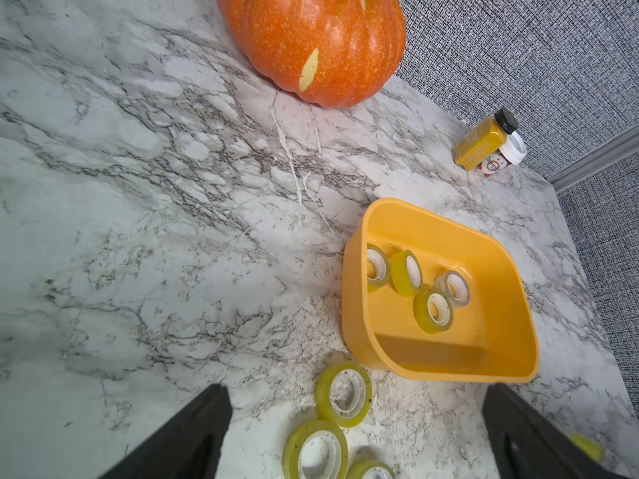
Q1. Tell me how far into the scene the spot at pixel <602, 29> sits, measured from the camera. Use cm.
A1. 42

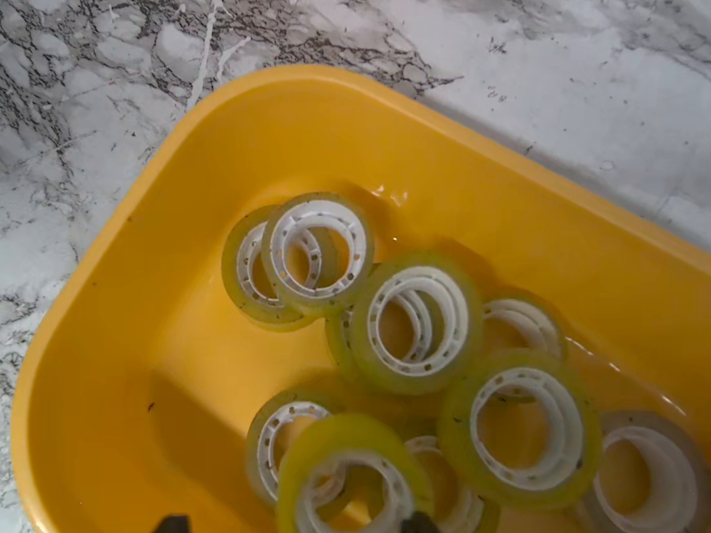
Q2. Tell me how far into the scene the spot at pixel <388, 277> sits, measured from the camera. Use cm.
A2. 16

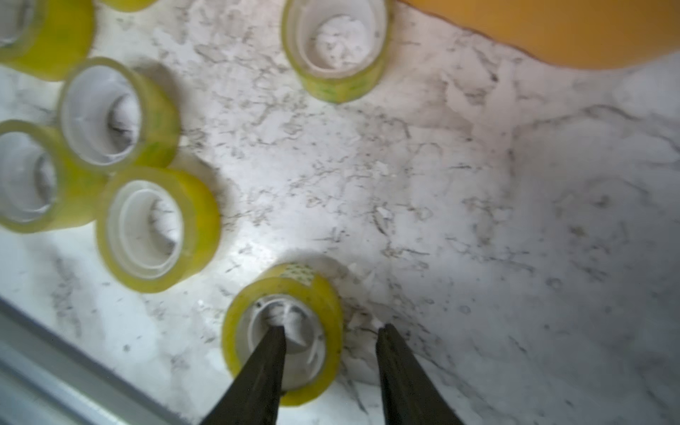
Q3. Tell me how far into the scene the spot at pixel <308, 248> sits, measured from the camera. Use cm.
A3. 11

